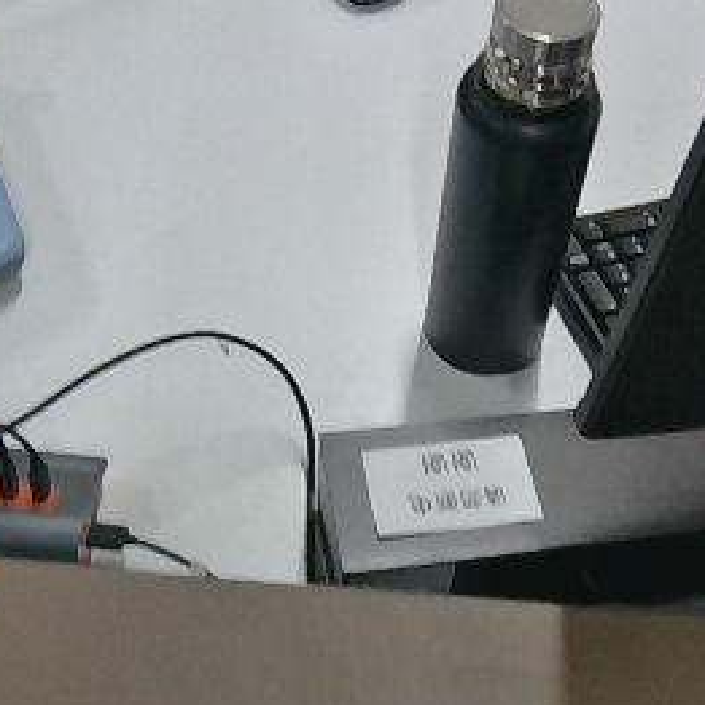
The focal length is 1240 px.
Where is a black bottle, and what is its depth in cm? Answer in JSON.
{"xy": [528, 106], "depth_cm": 57.2}
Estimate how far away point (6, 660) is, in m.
0.483
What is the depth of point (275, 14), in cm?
88.5
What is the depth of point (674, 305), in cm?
45.3
